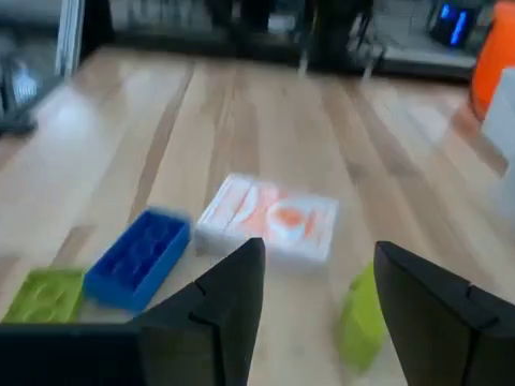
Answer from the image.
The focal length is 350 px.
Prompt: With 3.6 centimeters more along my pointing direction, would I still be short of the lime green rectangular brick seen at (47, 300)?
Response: Yes.

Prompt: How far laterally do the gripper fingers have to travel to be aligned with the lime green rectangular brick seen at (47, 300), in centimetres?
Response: 14.1 to the left

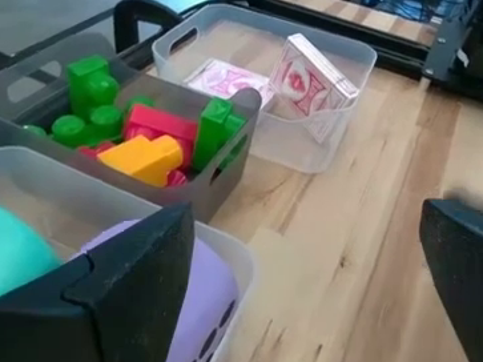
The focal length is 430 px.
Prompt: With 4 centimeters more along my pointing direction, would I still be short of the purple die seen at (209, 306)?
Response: Yes.

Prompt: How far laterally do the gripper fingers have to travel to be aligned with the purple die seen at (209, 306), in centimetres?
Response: 4.4 to the left

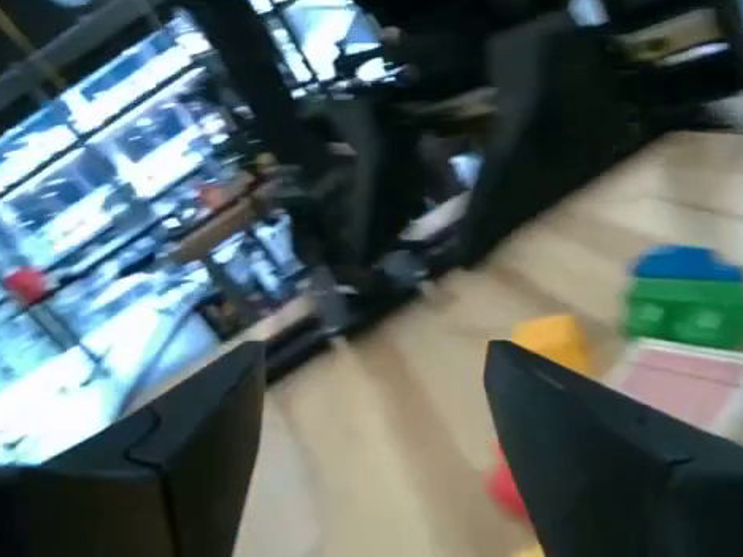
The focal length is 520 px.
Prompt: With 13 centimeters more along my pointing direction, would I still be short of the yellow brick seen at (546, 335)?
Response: Yes.

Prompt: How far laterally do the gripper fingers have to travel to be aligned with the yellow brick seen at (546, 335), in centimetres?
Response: 12.6 to the right

